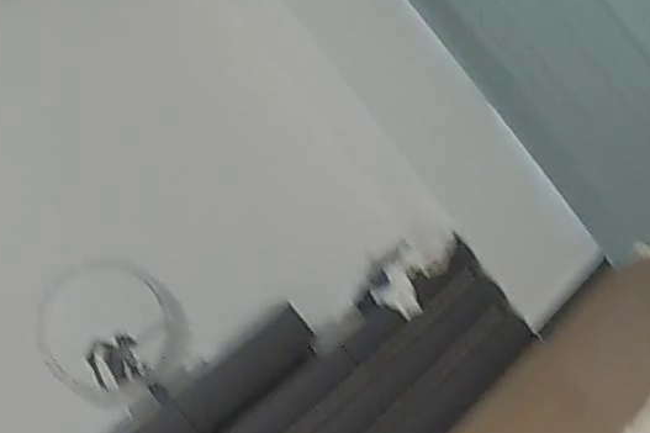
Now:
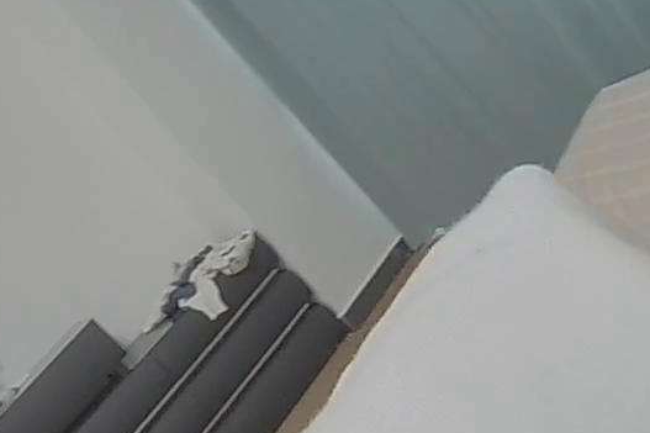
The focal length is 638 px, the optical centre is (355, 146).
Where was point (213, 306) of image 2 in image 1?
[407, 303]
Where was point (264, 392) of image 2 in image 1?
[447, 397]
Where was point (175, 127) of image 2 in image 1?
[386, 123]
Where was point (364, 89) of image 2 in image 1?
[581, 99]
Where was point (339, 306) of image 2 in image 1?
[531, 315]
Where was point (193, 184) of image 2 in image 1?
[397, 181]
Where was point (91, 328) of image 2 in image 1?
[285, 310]
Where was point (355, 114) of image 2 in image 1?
[569, 124]
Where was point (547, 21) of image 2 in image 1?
out of view
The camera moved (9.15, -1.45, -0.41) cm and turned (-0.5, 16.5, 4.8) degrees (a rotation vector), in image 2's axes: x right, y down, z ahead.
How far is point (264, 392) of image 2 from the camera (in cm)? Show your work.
Match in image 1: (447, 397)
Lens distortion: too large to triangulate
Depth by eye ≈ 218.1 cm
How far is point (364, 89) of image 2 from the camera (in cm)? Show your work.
Match in image 1: (581, 99)
Lens distortion: too large to triangulate
Depth by eye ≈ 225.2 cm
